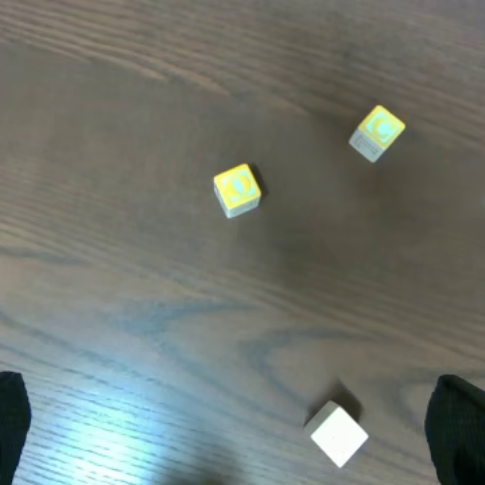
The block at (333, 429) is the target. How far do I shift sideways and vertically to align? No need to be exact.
Before approaching the block at (333, 429), the arm must first move 8 cm right and 18 cm down.
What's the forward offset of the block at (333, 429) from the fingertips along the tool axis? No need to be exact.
Ignoring sideways offset, the block at (333, 429) is ahead of the fingertips along the tool axis by 15 cm.
